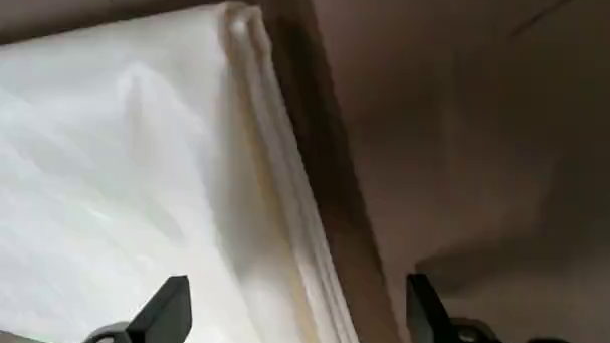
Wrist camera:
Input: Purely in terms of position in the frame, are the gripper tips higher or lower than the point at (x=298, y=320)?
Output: higher
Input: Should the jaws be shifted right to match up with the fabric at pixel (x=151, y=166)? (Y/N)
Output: N
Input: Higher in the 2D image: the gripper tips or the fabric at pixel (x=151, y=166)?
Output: the fabric at pixel (x=151, y=166)
